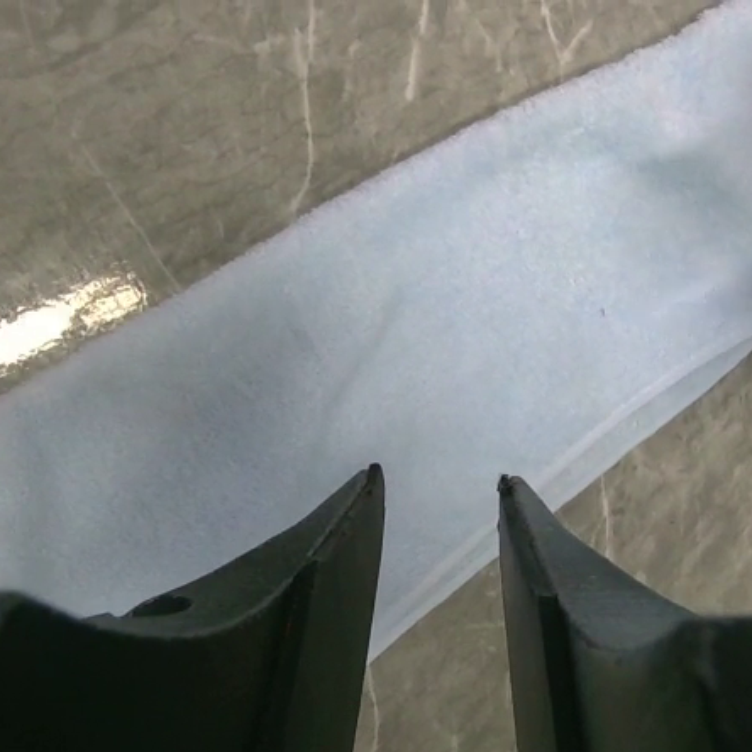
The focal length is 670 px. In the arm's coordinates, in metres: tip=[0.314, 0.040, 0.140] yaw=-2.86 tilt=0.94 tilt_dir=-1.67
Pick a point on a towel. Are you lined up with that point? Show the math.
Towel: at (508, 305)
Spot straight below the gripper: (310, 444)
Gap right in the picture ≈ 0.088 m
Gap up in the picture ≈ 0.061 m
Picture right, in the arm's axes = (cos(yaw), sin(yaw)) = (cos(-2.86), sin(-2.86)) = (-0.961, -0.278)
Picture up, in the arm's axes = (-sin(yaw), cos(yaw)) = (0.278, -0.961)
Move = gap right × picture right + gap up × picture up = 0.088 × (-0.961, -0.278) + 0.061 × (0.278, -0.961) = (-0.068, -0.083) m
Target = tip + move = (0.314, 0.040) + (-0.068, -0.083) = (0.246, -0.043) m
Distance to move = √((-0.068)² + (-0.083)²) = 0.107 m
Lined up (within 0.02 m)? 0.107 ≥ 0.02, so no
